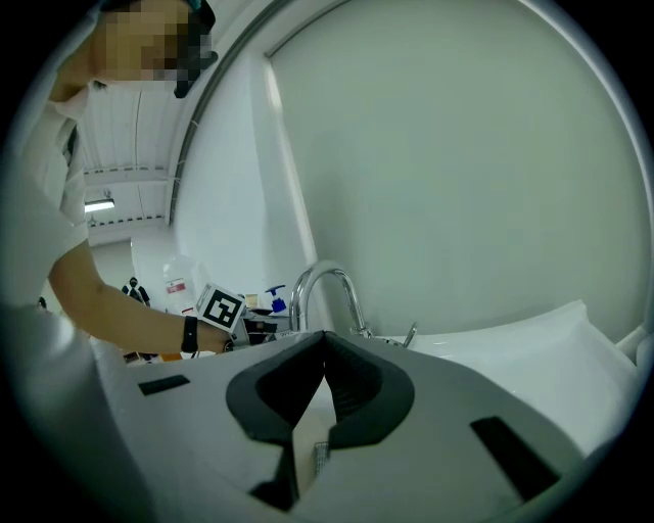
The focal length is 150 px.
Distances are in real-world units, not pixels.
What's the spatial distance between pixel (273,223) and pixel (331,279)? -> 28.4 cm
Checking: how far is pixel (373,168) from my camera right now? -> 41.4 cm
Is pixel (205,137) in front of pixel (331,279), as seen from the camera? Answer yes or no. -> no
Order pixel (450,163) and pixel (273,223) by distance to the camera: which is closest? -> pixel (450,163)
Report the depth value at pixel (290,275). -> 50.0 cm
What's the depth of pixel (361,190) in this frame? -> 44.9 cm
